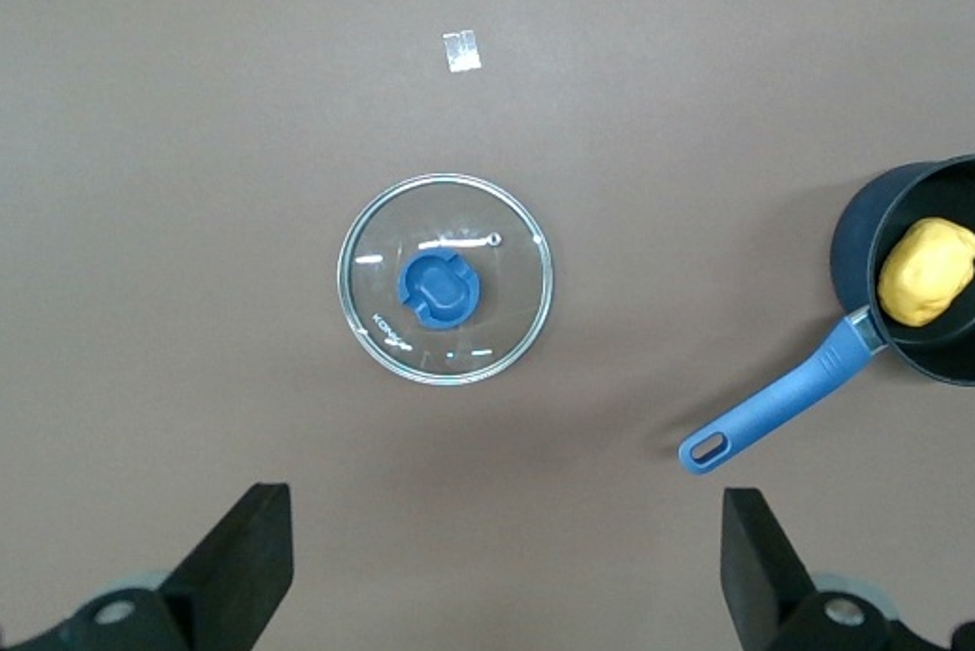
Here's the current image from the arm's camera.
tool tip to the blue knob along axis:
37 centimeters
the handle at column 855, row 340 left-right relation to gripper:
right
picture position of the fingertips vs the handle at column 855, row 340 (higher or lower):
lower
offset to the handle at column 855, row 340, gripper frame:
23 centimeters right, 5 centimeters down, 36 centimeters forward
